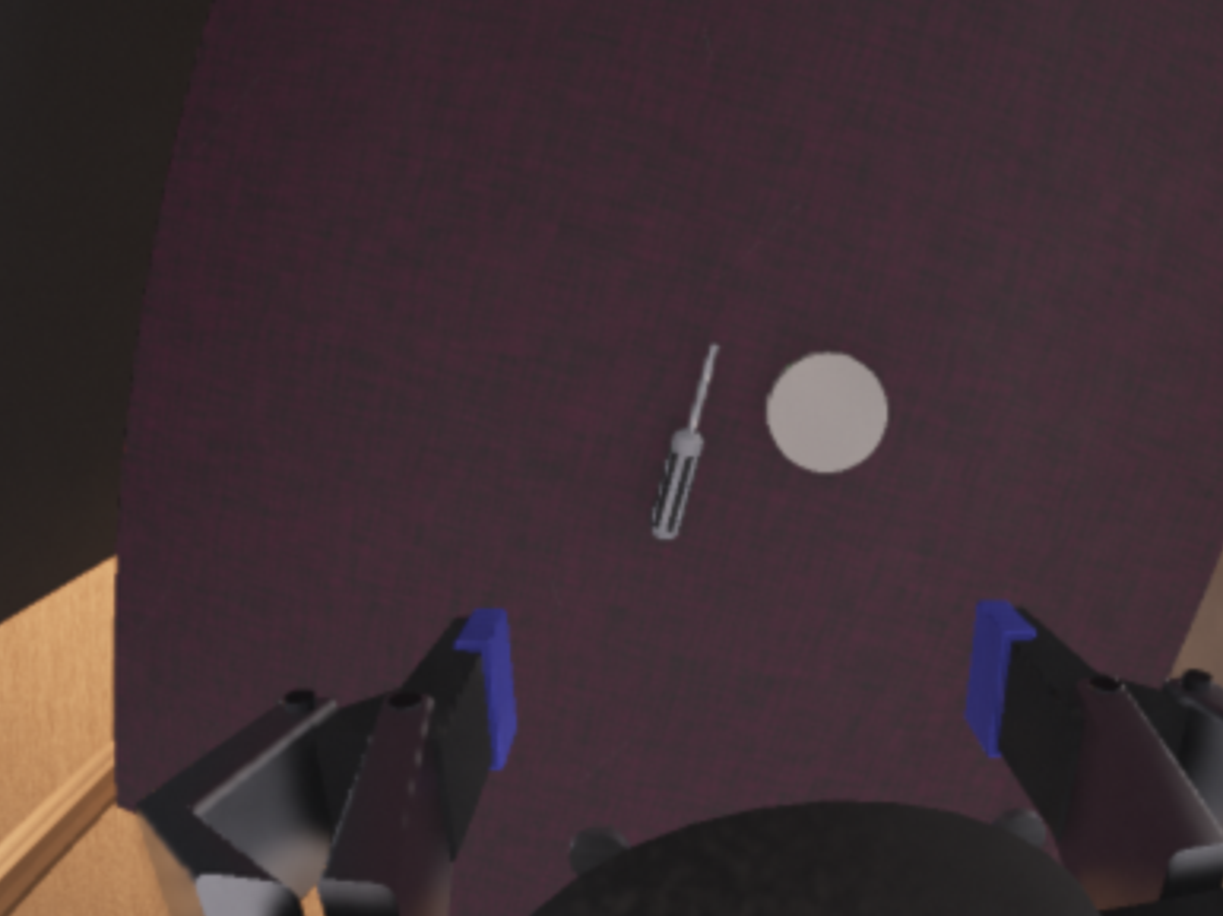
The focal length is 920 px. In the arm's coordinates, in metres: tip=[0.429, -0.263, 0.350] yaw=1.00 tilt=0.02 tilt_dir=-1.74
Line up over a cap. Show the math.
Cap: at (825, 410)
Spot straight below the gripper: (718, 412)
Offset right in the picture ≈ 0.047 m
Offset up in the picture ≈ 0.003 m
Picture right, in the arm's axes = (cos(yaw), sin(yaw)) = (cos(1.00), sin(1.00)) = (0.540, 0.841)
Picture up, in the arm's axes = (-sin(yaw), cos(yaw)) = (-0.841, 0.540)
Move = offset right × picture right + offset up × picture up = 0.047 × (0.540, 0.841) + 0.003 × (-0.841, 0.540) = (0.023, 0.041) m
Goal = tip + move = (0.429, -0.263) + (0.023, 0.041) = (0.452, -0.222) m
Length of the move = √(0.023² + 0.041²) = 0.047 m
Lined up before the move (within 0.02 m)? 0.047 ≥ 0.02, so no
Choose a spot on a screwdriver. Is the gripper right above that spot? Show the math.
Screwdriver: at (682, 464)
Spot straight below the gripper: (718, 412)
Offset right in the picture ≈ -0.015 m
Offset up in the picture ≈ -0.021 m
Picture right, in the arm's axes = (cos(yaw), sin(yaw)) = (cos(1.00), sin(1.00)) = (0.540, 0.841)
Picture up, in the arm's axes = (-sin(yaw), cos(yaw)) = (-0.841, 0.540)
Move = offset right × picture right + offset up × picture up = -0.015 × (0.540, 0.841) + (-0.021) × (-0.841, 0.540) = (0.010, -0.024) m
Goal = tip + move = (0.429, -0.263) + (0.010, -0.024) = (0.439, -0.287) m
Length of the move = √(0.010² + (-0.024)²) = 0.026 m
Lined up (within 0.02 m)? 0.026 ≥ 0.02, so no
